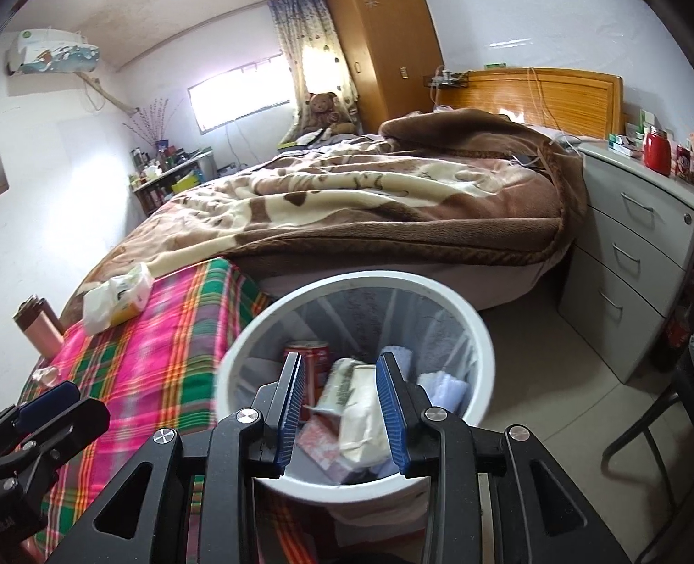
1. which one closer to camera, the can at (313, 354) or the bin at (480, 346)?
It looks like the bin is nearer.
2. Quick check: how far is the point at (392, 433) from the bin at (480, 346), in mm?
Roughly 154 mm in a straight line.
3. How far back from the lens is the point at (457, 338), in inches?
Estimated at 9.8 in.
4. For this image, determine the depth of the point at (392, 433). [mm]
Estimated at 81 mm.
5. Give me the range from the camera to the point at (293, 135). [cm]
Around 224.5 cm.
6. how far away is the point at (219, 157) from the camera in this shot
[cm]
Close to 234.3 cm.
